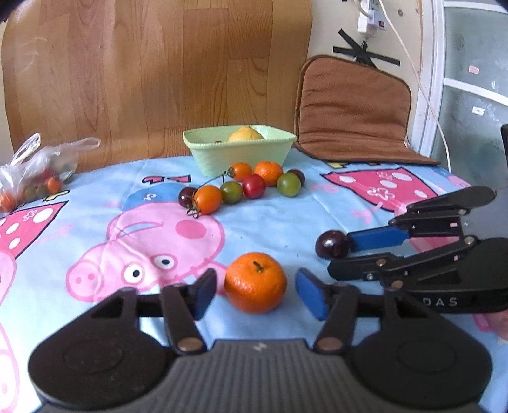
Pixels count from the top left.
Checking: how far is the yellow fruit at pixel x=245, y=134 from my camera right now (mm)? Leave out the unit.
356

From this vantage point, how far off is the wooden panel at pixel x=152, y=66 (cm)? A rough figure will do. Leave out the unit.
37

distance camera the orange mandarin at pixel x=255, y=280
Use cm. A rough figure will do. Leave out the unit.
14

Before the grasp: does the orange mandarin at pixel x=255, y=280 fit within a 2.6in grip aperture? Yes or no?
yes

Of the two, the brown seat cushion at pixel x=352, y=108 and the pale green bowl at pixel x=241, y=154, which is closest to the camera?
pale green bowl

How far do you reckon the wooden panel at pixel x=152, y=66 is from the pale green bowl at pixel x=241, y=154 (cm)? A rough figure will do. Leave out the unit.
29

